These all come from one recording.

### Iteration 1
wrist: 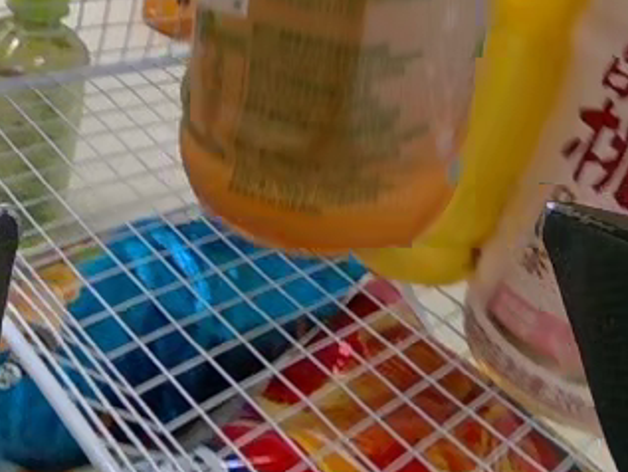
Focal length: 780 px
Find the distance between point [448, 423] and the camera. approximately 298mm
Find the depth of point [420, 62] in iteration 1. approximately 146mm
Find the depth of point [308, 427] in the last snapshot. approximately 277mm

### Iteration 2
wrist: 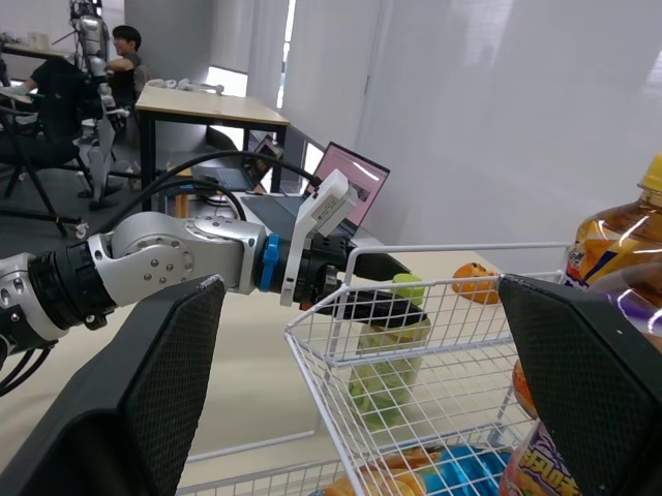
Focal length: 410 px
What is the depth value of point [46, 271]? approximately 286mm
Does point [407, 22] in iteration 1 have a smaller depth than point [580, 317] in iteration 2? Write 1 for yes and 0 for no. 0
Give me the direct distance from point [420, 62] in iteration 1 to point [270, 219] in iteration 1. approximately 43mm
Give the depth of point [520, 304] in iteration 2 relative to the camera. approximately 94mm
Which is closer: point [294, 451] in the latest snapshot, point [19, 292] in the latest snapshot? point [19, 292] in the latest snapshot
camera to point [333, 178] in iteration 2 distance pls approximately 316mm
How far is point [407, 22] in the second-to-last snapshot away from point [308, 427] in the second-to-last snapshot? approximately 174mm
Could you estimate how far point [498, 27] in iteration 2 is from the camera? approximately 925mm
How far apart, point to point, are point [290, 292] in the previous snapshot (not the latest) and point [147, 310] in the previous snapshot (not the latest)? approximately 62mm
